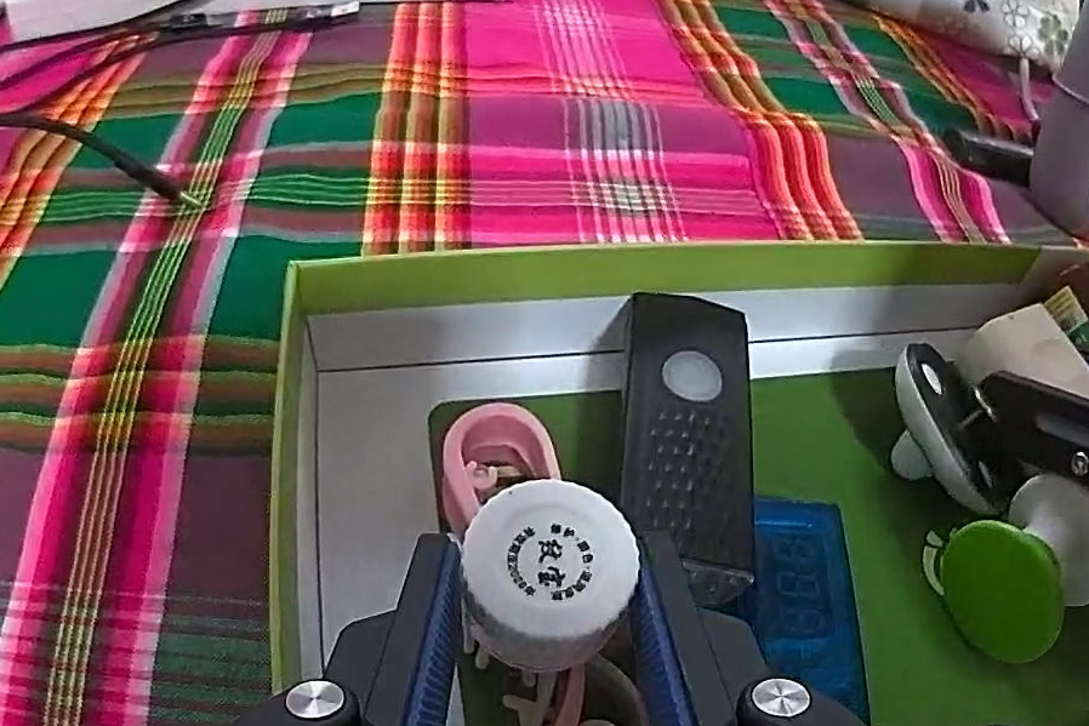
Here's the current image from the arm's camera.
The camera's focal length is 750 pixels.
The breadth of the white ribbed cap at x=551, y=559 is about 1 in.
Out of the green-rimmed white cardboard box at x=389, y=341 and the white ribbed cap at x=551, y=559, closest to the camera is the white ribbed cap.
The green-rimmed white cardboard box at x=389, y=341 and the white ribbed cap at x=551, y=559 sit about 3 in from each other.
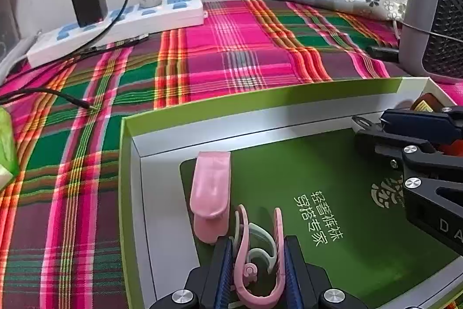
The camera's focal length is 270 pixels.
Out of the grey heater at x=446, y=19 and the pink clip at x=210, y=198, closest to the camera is the pink clip.
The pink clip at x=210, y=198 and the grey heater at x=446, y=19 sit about 11 in from each other.
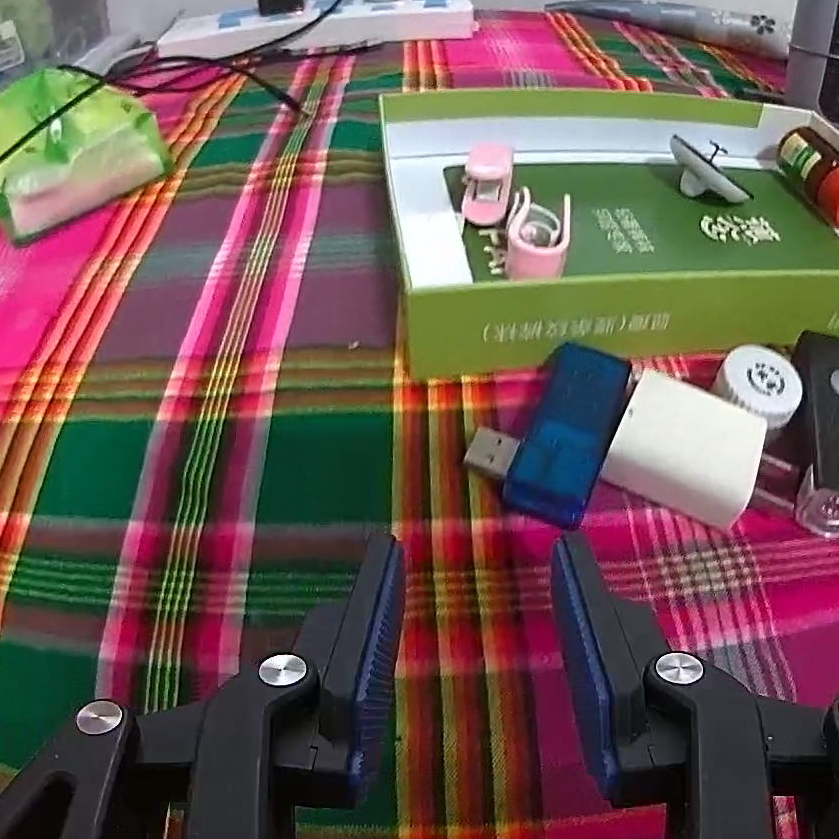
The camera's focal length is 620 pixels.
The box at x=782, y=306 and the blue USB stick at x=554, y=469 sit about 4 in from each other.
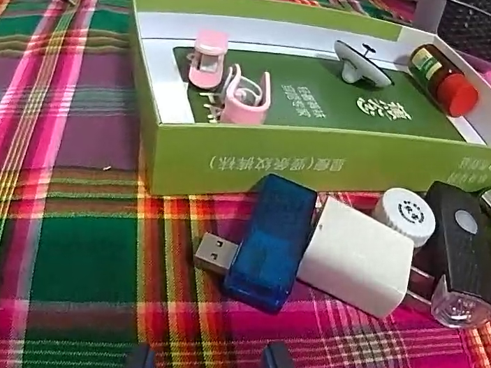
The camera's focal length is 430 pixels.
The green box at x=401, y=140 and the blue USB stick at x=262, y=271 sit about 3 in from each other.
